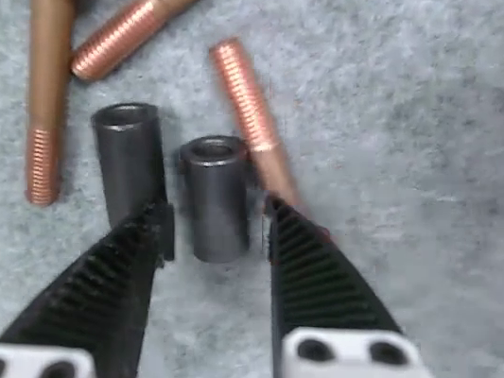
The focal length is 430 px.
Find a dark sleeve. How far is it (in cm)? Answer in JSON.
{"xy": [217, 193], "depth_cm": 11.3}
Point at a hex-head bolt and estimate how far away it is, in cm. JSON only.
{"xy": [48, 76], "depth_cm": 10.6}
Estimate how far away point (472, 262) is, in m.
0.13
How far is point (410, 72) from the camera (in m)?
0.11
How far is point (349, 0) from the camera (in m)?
0.10
